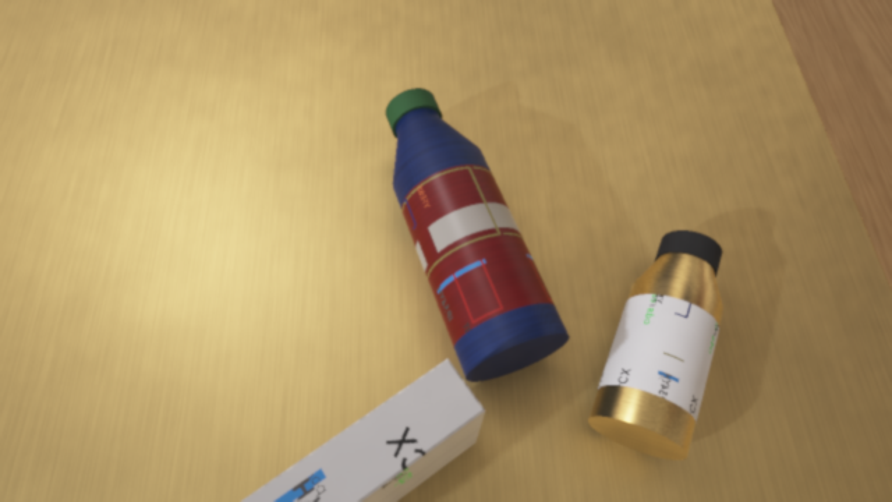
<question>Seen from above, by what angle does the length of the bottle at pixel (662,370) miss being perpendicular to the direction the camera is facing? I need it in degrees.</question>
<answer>66°</answer>
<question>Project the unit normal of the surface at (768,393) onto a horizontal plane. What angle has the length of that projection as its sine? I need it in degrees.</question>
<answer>0°</answer>
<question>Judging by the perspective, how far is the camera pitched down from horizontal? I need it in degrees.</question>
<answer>64°</answer>
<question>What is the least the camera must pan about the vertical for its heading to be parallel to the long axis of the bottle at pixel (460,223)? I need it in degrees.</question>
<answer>20°</answer>
